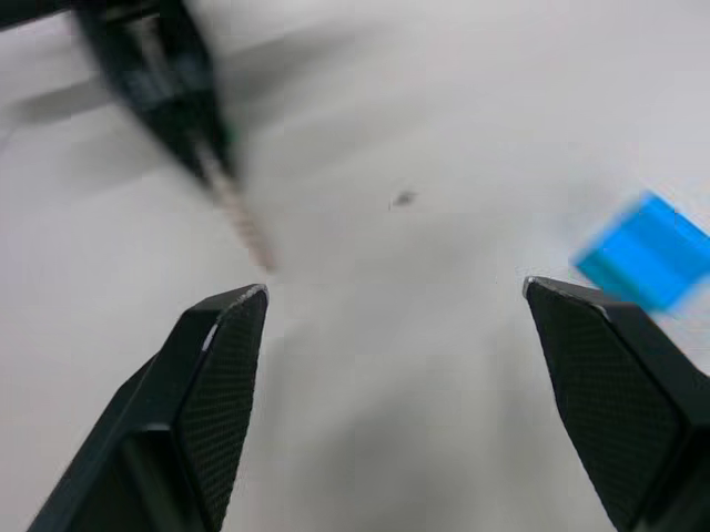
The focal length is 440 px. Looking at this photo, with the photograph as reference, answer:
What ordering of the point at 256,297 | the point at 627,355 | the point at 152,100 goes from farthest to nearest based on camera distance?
1. the point at 152,100
2. the point at 256,297
3. the point at 627,355

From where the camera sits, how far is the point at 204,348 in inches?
2.59

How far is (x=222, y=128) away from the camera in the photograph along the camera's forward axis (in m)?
0.151

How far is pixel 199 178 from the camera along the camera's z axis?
0.158 metres

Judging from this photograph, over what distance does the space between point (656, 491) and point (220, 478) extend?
0.066m

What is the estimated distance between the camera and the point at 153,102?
0.138 m

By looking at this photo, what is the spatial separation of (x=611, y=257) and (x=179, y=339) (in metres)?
0.133

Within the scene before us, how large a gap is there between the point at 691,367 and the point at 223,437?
0.072 metres

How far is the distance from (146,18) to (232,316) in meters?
0.122

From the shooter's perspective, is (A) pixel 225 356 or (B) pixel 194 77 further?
(B) pixel 194 77

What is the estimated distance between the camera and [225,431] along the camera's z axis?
0.236 ft

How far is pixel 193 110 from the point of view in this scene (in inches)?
5.64

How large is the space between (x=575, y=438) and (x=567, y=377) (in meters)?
0.011

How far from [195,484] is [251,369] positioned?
0.029 m

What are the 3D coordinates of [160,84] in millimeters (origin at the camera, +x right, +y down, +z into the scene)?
(-64, -58, 141)

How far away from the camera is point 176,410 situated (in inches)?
2.27

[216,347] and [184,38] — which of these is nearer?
[216,347]

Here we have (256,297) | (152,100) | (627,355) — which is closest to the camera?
(627,355)

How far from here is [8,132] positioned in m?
0.179

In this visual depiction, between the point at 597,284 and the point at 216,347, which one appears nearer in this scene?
the point at 216,347

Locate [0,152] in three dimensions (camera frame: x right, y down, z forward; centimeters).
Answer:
(-14.4, -4.5, 17.4)

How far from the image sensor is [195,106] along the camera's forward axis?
0.473 feet

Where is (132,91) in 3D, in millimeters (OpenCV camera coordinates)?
(-71, -55, 137)
